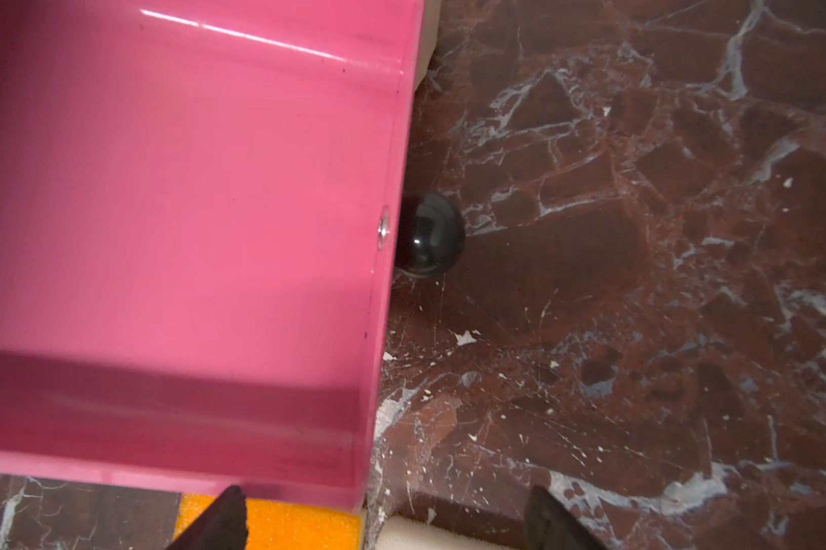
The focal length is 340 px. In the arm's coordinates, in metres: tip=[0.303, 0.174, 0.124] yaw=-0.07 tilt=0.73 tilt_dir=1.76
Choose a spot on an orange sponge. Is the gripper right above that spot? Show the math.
Orange sponge: at (303, 540)
Where the gripper would land: (427, 444)
Offset right in the image ~ -0.068 m
Offset up in the image ~ -0.048 m
Image right, in the arm's axes = (cos(yaw), sin(yaw)) = (cos(-0.07), sin(-0.07)) = (0.998, -0.070)
Image up, in the arm's axes = (-sin(yaw), cos(yaw)) = (0.070, 0.998)
Move = offset right * image right + offset up * image up = -0.068 * (0.998, -0.070) + (-0.048) * (0.070, 0.998) = (-0.071, -0.043) m
Goal = tip + move = (0.303, 0.174) + (-0.071, -0.043) = (0.232, 0.131) m
Length of the move = sqrt((-0.071)**2 + (-0.043)**2) = 0.083 m
Lined up (within 0.02 m)? 0.083 >= 0.02, so no
